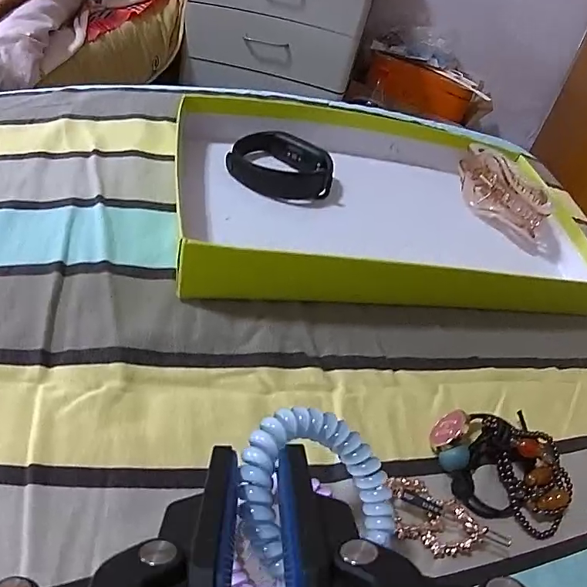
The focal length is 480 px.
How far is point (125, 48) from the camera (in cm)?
77.3
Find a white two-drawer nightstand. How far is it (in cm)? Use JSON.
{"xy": [277, 13], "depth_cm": 82.6}
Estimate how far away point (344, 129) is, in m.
0.310
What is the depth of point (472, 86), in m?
1.070
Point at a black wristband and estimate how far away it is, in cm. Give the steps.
Pixel: (311, 173)
Endpoints: (227, 154), (332, 175)
Apparent size = √((332 - 227)² + (175 - 154)²) = 107 px
Physical size ≈ 6.4 cm
Distance from the camera = focal length · physical size / apparent size = 480 · 6.4 / 107 = 28.7 cm
